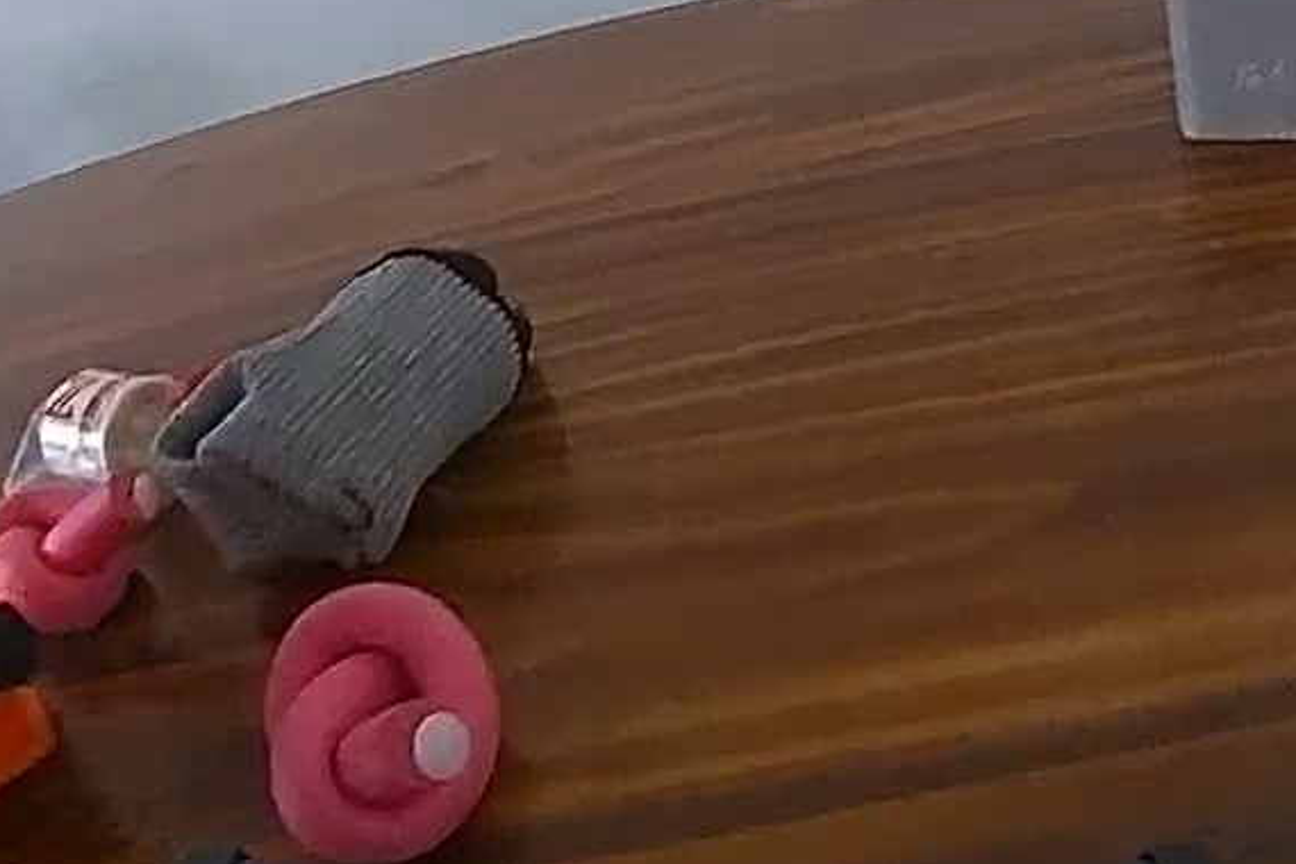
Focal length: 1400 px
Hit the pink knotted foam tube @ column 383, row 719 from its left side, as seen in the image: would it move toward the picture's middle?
yes
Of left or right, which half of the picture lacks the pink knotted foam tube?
right
